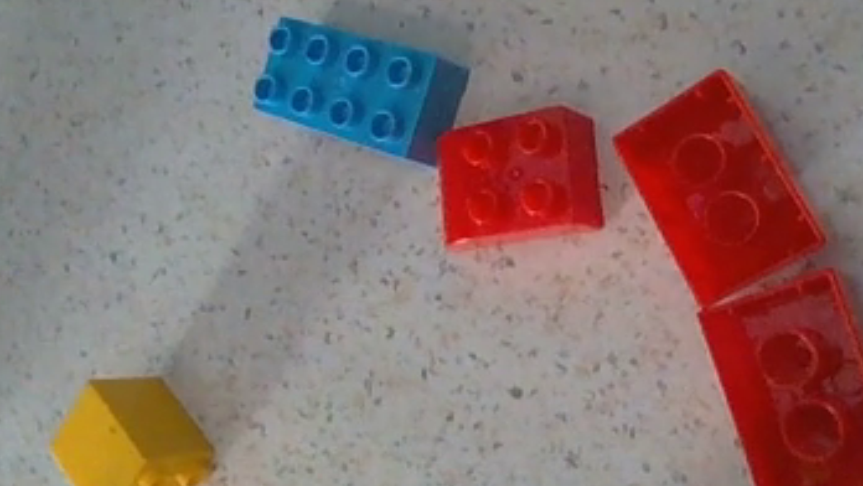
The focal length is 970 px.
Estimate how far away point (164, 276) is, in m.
0.355
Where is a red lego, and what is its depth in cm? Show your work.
Position in the image: (722, 197)
Opposite edges: (671, 102), (764, 274)
Span in pixels = sqrt((764 - 671)**2 + (274 - 102)**2) = 196 px
Actual span ~ 4.7 cm
Distance = focal length * actual span / span in pixels = 970 * 4.7 / 196 = 23.3 cm
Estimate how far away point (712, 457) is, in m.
0.243
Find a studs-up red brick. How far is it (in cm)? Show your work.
Position in the image: (519, 177)
Opposite edges: (439, 188), (596, 164)
Span in pixels = sqrt((596 - 439)**2 + (188 - 164)**2) = 159 px
Actual span ~ 4.4 cm
Distance = focal length * actual span / span in pixels = 970 * 4.4 / 159 = 26.8 cm
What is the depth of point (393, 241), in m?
0.301
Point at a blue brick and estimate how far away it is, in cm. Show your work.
Position in the image: (358, 90)
Opposite edges: (344, 137), (374, 40)
Span in pixels = sqrt((374 - 344)**2 + (137 - 40)**2) = 102 px
Actual span ~ 3.0 cm
Distance = focal length * actual span / span in pixels = 970 * 3.0 / 102 = 28.5 cm
